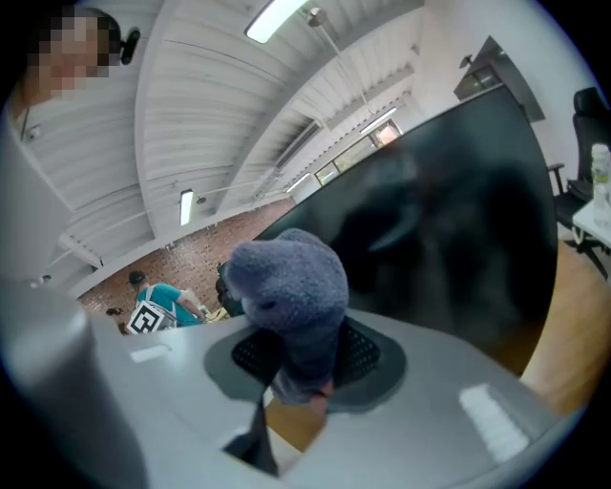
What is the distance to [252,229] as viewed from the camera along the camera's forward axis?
4.075 metres

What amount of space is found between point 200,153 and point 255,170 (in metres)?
1.595

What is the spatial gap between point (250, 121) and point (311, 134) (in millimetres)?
1258

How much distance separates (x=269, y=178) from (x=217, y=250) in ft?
7.746

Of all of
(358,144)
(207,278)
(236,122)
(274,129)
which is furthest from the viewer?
(358,144)

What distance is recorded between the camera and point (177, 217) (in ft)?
7.977

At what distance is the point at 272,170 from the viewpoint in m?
3.691

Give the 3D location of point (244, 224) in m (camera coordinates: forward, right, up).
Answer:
(3.976, -1.814, 0.436)

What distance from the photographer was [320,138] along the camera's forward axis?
8.888 feet

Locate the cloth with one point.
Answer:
(290, 296)

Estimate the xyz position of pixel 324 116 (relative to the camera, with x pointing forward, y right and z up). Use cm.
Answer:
(244.9, 34.9, 258.4)

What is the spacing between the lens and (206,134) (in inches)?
55.54

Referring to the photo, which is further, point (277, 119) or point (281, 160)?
point (281, 160)

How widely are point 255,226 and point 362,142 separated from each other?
438.2 centimetres

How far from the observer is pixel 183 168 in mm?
1645

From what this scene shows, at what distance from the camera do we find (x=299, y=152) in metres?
2.808

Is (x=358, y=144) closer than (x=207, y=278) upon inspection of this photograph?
No

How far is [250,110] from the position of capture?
4.893ft
